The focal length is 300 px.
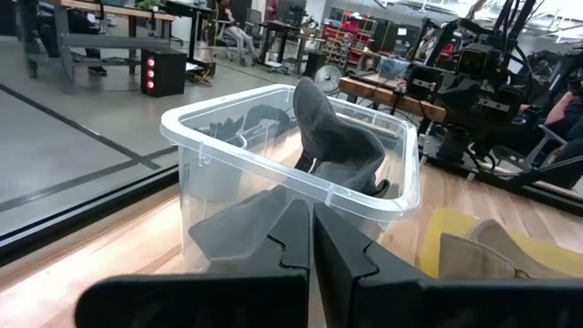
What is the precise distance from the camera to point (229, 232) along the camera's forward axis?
0.246 m

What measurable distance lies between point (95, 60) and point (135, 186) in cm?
420.8

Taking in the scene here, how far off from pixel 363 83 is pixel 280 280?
2.073 metres

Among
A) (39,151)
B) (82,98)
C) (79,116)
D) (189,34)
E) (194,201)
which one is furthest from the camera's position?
(189,34)

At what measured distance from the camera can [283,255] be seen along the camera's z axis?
0.217 ft

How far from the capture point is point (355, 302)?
0.200 ft

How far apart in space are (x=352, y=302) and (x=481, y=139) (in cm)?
71.9

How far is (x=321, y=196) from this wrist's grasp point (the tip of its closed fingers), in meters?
0.060

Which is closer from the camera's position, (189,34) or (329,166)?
(329,166)

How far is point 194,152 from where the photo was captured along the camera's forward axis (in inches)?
8.33

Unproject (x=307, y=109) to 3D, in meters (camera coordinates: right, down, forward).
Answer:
(0.012, -0.049, 0.254)

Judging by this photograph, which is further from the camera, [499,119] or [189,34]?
[189,34]

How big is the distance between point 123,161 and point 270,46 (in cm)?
378.4

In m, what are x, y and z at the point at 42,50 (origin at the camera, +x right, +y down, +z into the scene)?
(-3.139, -1.452, 3.646)

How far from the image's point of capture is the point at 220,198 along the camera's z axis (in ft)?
0.763

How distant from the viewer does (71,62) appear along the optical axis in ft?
10.914

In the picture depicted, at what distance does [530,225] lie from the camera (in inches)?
20.78

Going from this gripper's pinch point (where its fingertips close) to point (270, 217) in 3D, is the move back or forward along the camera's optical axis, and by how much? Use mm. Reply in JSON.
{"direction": "forward", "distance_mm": 107}

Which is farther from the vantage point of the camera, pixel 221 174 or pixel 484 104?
pixel 484 104

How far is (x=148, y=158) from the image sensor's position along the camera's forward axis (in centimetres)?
226.9

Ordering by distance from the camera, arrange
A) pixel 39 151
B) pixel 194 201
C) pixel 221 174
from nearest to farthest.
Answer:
pixel 221 174
pixel 194 201
pixel 39 151

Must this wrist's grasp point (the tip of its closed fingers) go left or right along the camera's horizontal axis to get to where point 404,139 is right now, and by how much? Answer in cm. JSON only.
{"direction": "right", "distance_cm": 10.8}

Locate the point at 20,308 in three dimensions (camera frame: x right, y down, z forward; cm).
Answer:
(-19.7, 10.2, 21.2)

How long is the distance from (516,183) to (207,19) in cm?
518.5

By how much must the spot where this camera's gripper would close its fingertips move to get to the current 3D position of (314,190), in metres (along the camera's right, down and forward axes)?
(0.002, -0.005, 0.060)

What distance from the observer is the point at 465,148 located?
68.0 centimetres

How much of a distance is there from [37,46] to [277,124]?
4.706 meters
